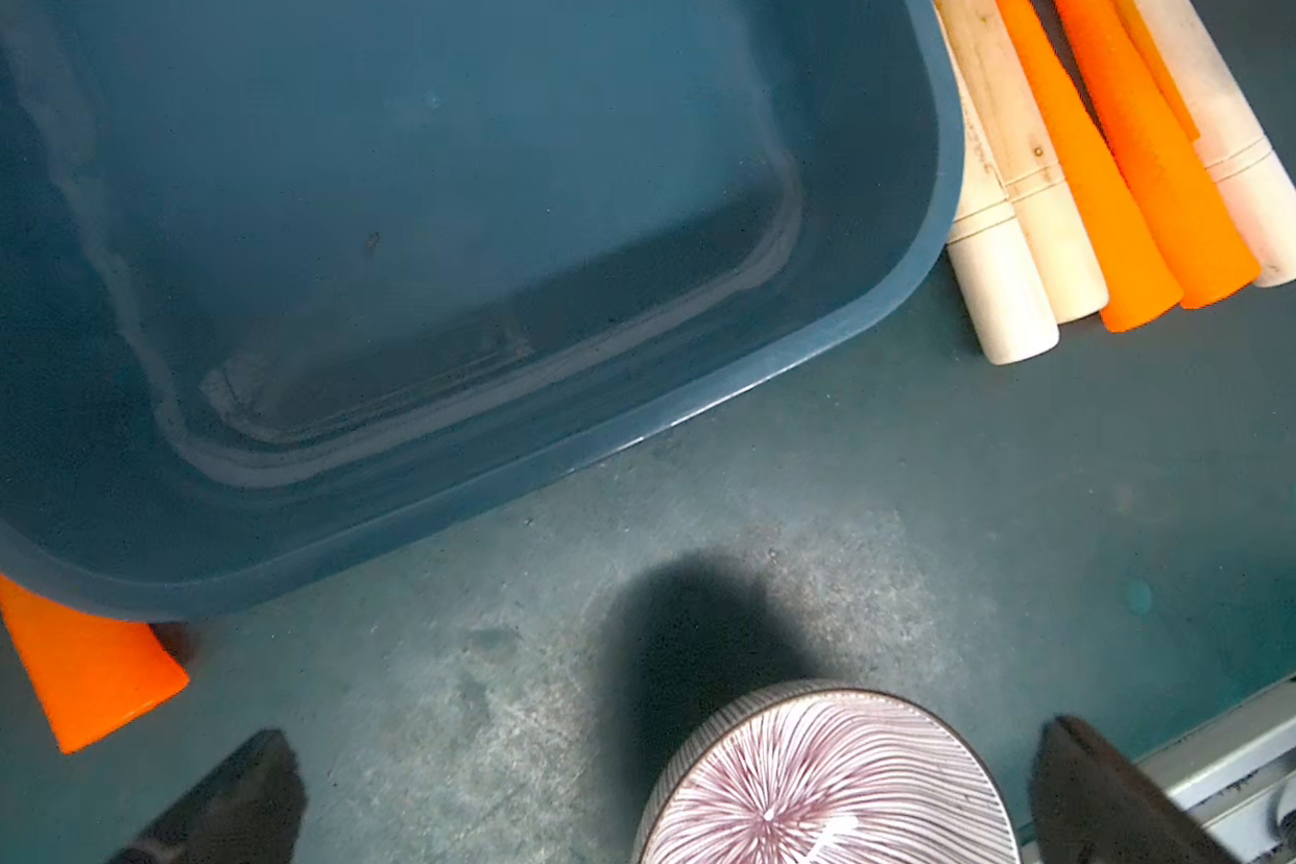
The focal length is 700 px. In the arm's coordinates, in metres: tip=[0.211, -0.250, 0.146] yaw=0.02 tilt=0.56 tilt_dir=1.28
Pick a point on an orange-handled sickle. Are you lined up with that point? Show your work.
Orange-handled sickle: pixel (1207, 257)
Going straight down, the gripper lands at: (561, 582)
Offset right in the image ~ 0.232 m
Offset up in the image ~ 0.105 m
Image right, in the arm's axes = (cos(yaw), sin(yaw)) = (cos(0.02), sin(0.02)) = (1.000, 0.020)
Image up, in the arm's axes = (-sin(yaw), cos(yaw)) = (-0.020, 1.000)
Move = offset right * image right + offset up * image up = 0.232 * (1.000, 0.020) + 0.105 * (-0.020, 1.000) = (0.230, 0.110) m
Goal = tip + move = (0.211, -0.250) + (0.230, 0.110) = (0.441, -0.140) m
Length of the move = sqrt(0.230**2 + 0.110**2) = 0.255 m
Lined up (within 0.02 m)? 0.255 >= 0.02, so no
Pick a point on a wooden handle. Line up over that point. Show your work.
Wooden handle: pixel (1159, 18)
Going straight down, the gripper lands at: (561, 582)
Offset right in the image ~ 0.211 m
Offset up in the image ~ 0.184 m
Image right, in the arm's axes = (cos(yaw), sin(yaw)) = (cos(0.02), sin(0.02)) = (1.000, 0.020)
Image up, in the arm's axes = (-sin(yaw), cos(yaw)) = (-0.020, 1.000)
Move = offset right * image right + offset up * image up = 0.211 * (1.000, 0.020) + 0.184 * (-0.020, 1.000) = (0.207, 0.188) m
Goal = tip + move = (0.211, -0.250) + (0.207, 0.188) = (0.418, -0.062) m
Length of the move = sqrt(0.207**2 + 0.188**2) = 0.280 m
Already lined up (within 0.02 m)? 0.280 >= 0.02, so no
